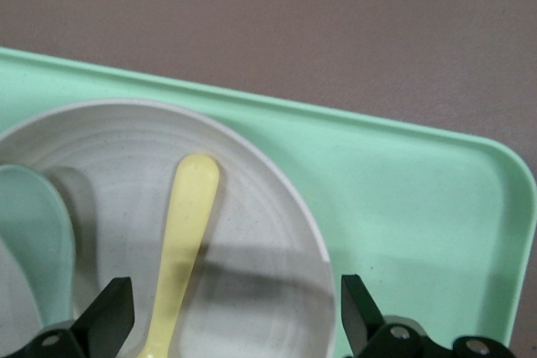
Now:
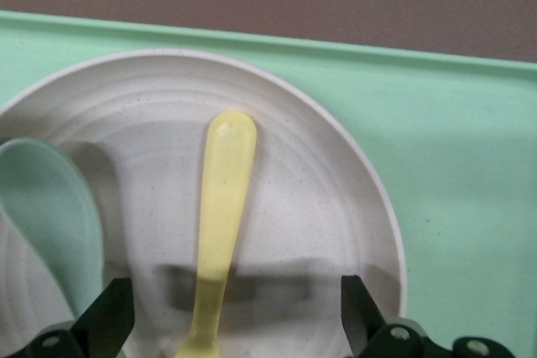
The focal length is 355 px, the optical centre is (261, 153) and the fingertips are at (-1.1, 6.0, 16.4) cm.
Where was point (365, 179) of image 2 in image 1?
[310, 228]
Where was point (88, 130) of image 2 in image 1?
[73, 158]
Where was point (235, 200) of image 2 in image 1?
[195, 234]
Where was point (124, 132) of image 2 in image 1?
[105, 162]
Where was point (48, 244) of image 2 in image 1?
[28, 256]
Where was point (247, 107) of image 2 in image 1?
[213, 152]
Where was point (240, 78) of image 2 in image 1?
[206, 128]
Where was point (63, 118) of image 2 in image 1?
[51, 147]
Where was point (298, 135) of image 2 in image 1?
[256, 182]
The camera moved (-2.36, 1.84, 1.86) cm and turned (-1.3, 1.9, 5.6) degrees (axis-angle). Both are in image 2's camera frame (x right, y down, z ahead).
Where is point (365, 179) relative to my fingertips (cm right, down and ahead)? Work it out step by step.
Same point in image 1: (310, 228)
Lens distortion: small
Without the rotation = (310, 228) rotated by (1.3, -1.9, -5.6) degrees = (305, 215)
Disparity in x = 305 - 365 = -60 px
Pixels from centre = 305 - 261 = 44 px
Depth = (focal length * move right - pixels from centre * move ahead) / disparity = (355 * (-2.36) - 44 * 1.86) / (-60) = (-837.8 - 81.84) / (-60) = -919.64 / (-60) = 15.3 cm
Right of the camera = (x - centre x) * depth / focal length = (365 - 261) * 15.3 / 355 = 4.5 cm
Down from the camera = (y - centre y) * depth / focal length = (179 - 153) * 15.3 / 355 = 1.1 cm
From the fingertips = (right, down, depth) - fingertips = (4.5, 1.1, 15.3) - (-1.1, 6.0, 16.4) = (5.6, -4.9, -1.1) cm
Between the fingers? no
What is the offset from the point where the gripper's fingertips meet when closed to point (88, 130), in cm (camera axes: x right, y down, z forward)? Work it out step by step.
Same point in image 1: (73, 158)
Lens distortion: small
Without the rotation = (73, 158) rotated by (1.3, -1.9, -5.6) degrees = (59, 169)
Disparity in y = 169 - 130 = 39 px
Pixels from centre = 169 - 153 = 16 px
Depth = (focal length * move down - pixels from centre * move ahead) / disparity = (355 * 1.84 - 16 * 1.86) / 39 = (653.2 - 29.76) / 39 = 623.44 / 39 = 16.0 cm
Right of the camera = (x - centre x) * depth / focal length = (88 - 261) * 16.0 / 355 = -7.8 cm
Down from the camera = (y - centre y) * depth / focal length = (130 - 153) * 16.0 / 355 = -1.0 cm
From the fingertips = (right, down, depth) - fingertips = (-7.8, -1.0, 16.0) - (-1.1, 6.0, 16.4) = (-6.7, -7.0, -0.4) cm
Between the fingers? no
